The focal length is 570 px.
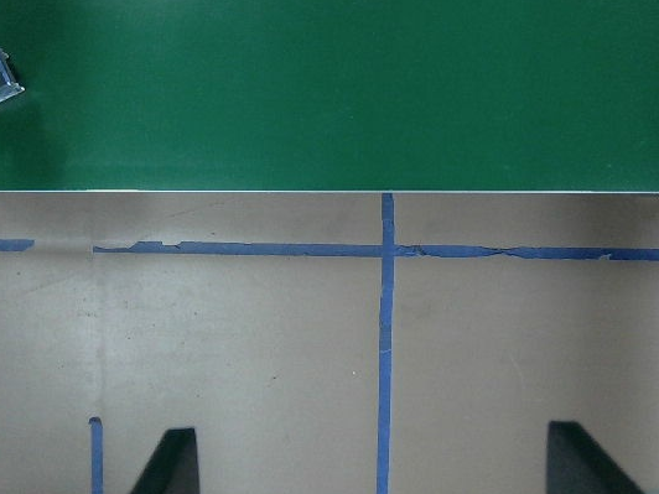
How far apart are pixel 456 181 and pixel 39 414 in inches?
15.84

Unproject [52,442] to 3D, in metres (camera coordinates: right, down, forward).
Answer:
(-0.240, 0.169, 0.501)

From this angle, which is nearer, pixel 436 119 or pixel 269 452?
pixel 436 119

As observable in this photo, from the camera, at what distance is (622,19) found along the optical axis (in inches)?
15.10

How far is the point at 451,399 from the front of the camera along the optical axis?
0.48 meters

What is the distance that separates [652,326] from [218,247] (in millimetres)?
364

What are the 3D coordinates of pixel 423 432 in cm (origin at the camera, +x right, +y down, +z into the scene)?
(7.9, 15.6, 48.7)

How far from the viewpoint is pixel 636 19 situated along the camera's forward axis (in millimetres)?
383

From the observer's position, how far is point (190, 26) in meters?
0.40

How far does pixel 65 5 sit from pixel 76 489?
15.65 inches

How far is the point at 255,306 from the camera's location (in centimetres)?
48.4

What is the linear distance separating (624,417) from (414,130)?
0.991 ft

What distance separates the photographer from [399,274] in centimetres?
47.6

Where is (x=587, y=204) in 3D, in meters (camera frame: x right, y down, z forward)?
(0.210, -0.034, 0.465)

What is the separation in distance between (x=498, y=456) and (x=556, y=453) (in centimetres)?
37.7

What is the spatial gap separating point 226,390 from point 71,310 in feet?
0.49

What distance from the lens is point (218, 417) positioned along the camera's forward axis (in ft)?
1.62

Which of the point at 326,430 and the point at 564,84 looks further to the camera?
the point at 326,430

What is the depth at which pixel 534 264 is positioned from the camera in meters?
0.47

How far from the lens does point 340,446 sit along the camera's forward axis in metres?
0.49

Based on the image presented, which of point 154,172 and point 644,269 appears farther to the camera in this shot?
point 644,269
